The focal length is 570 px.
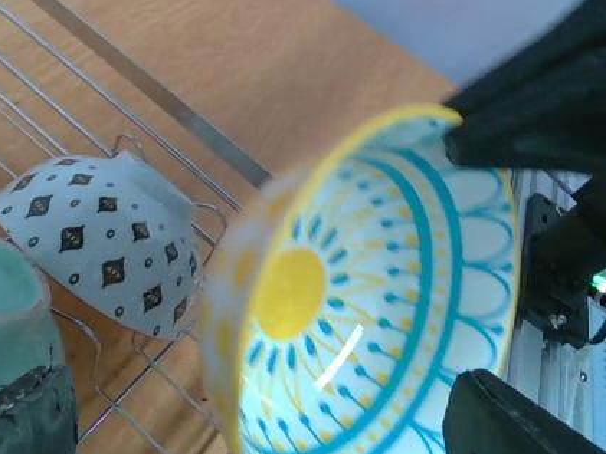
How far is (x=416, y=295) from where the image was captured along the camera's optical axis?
19.7 centimetres

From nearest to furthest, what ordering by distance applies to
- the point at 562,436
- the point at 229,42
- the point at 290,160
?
the point at 562,436 → the point at 290,160 → the point at 229,42

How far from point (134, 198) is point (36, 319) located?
2.97 inches

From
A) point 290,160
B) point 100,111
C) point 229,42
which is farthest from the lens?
point 229,42

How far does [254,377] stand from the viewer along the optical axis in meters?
0.167

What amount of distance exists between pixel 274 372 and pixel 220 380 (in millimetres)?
57

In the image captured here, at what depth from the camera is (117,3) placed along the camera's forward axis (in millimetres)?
534

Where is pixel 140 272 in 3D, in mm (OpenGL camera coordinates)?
(-71, -20, -242)

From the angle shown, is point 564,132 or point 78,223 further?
point 78,223

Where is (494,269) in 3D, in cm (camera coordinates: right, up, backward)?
(6.1, -1.3, -18.8)

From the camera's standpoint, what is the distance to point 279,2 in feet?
2.276

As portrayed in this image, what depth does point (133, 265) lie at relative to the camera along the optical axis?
0.785 feet

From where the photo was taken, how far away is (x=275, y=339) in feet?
0.585

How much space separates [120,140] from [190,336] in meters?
0.164

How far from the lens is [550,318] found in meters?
0.520

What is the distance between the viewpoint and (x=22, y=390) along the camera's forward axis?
0.079m

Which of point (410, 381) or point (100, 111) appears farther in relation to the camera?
point (100, 111)

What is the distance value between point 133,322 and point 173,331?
29mm

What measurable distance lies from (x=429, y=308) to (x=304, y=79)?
0.450 metres

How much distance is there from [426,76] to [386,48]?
65 millimetres

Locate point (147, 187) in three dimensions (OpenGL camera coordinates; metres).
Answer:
(-0.073, 0.019, -0.260)

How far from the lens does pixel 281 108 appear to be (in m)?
0.552

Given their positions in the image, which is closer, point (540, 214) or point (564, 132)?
point (564, 132)
